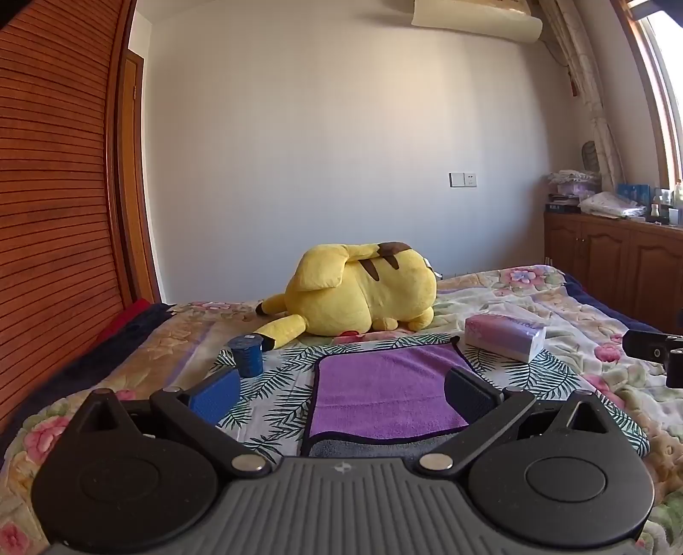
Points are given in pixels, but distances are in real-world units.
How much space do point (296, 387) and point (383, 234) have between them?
1332 mm

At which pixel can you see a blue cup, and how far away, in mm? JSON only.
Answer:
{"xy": [246, 354], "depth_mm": 536}

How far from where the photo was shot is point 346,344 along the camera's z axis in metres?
0.663

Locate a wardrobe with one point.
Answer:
[51, 192]

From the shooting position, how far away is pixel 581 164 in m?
1.559

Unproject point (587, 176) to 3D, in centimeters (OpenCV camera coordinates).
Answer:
(138.9, -68.0, 132.8)

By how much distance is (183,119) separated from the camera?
1.491 metres

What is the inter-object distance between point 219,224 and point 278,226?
0.344 m

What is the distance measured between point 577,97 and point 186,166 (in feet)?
8.259

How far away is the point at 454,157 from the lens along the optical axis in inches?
62.92

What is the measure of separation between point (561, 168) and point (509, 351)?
5.845 ft

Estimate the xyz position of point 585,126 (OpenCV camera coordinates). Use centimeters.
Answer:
(156.6, -109.8, 140.3)

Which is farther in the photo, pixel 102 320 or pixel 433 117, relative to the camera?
pixel 433 117

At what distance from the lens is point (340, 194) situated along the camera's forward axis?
1.652 meters

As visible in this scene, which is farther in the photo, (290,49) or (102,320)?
(290,49)

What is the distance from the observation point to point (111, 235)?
71.8cm

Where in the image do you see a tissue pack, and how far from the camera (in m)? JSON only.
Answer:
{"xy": [506, 335], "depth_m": 0.525}

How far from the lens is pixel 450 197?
1661 mm

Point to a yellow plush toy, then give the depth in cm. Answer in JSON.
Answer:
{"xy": [363, 290], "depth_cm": 75.3}

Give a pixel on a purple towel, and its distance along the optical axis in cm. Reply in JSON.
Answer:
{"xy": [384, 391], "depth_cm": 47.3}

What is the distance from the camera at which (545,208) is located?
164.6 centimetres

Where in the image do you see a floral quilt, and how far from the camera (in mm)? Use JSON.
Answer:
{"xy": [548, 300], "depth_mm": 820}
